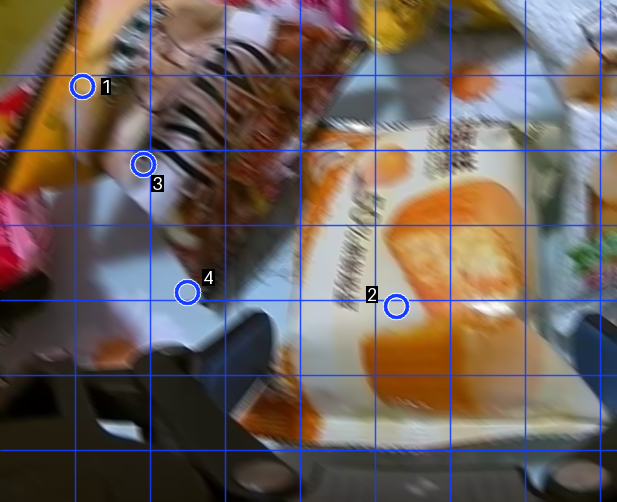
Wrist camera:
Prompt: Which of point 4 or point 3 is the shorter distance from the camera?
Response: Point 3

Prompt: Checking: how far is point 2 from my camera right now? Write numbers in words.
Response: Twelve centimetres

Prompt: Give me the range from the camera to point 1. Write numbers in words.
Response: Sixteen centimetres

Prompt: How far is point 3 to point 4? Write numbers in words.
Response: Six centimetres

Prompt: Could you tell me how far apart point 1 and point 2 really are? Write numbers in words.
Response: Twelve centimetres

